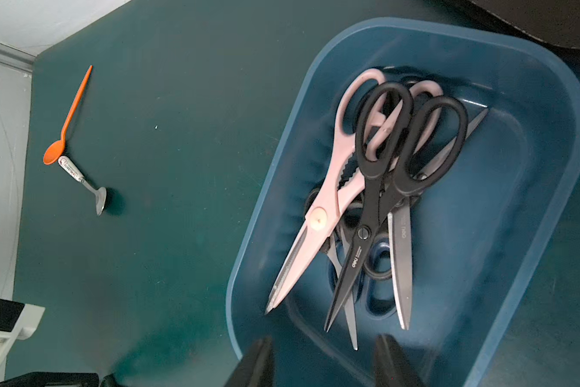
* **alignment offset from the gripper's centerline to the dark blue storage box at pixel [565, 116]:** 13 cm to the right; 5 cm up.
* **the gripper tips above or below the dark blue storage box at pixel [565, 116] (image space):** Below.
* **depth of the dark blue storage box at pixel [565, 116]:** 15 cm.
